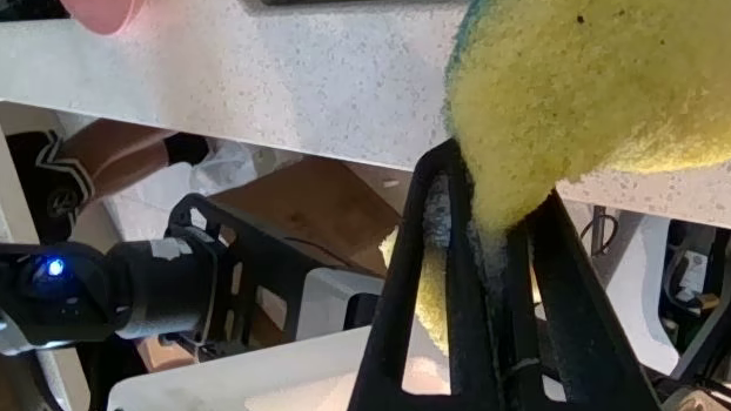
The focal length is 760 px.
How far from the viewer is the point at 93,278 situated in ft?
2.091

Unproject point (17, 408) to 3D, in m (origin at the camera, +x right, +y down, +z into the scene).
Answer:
(-0.630, 0.367, 1.409)

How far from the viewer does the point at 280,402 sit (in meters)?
0.395

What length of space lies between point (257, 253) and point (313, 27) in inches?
9.72

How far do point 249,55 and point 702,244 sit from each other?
2.589 feet

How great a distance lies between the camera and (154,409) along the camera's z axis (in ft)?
1.179

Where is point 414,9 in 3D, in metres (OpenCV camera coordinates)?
(0.027, -0.109, 0.421)

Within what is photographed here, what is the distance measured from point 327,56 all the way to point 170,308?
0.296m

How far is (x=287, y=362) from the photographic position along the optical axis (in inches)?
17.01

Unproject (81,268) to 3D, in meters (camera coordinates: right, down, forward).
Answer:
(-0.231, 0.051, 0.632)

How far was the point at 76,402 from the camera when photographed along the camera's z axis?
144.6 centimetres

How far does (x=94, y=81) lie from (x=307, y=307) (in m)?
0.351

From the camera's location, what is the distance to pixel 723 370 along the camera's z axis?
982mm

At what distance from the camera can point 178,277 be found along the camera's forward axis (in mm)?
675

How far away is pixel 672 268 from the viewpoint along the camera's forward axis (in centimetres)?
109.2

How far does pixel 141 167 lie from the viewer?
232.6 centimetres
